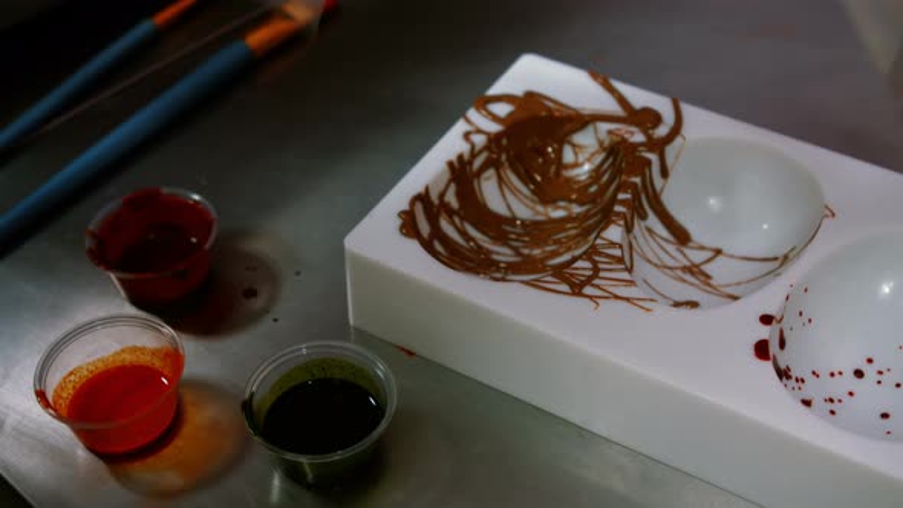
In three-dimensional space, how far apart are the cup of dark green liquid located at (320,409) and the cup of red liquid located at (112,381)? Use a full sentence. The 3D distance between the cup of dark green liquid located at (320,409) and the cup of red liquid located at (112,381) comes to 8.6 cm.
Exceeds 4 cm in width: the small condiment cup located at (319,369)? yes
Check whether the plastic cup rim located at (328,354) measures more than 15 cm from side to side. no
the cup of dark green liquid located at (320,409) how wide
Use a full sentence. From the image, the width of the cup of dark green liquid located at (320,409) is estimated at 5.9 cm.
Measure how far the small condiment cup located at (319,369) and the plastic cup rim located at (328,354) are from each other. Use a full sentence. The 3D distance between the small condiment cup located at (319,369) and the plastic cup rim located at (328,354) comes to 0.7 cm.
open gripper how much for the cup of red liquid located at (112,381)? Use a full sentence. The cup of red liquid located at (112,381) is approximately 6.1 cm in width.
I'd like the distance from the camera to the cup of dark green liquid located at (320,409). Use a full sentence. The cup of dark green liquid located at (320,409) is at a depth of 52.1 cm.
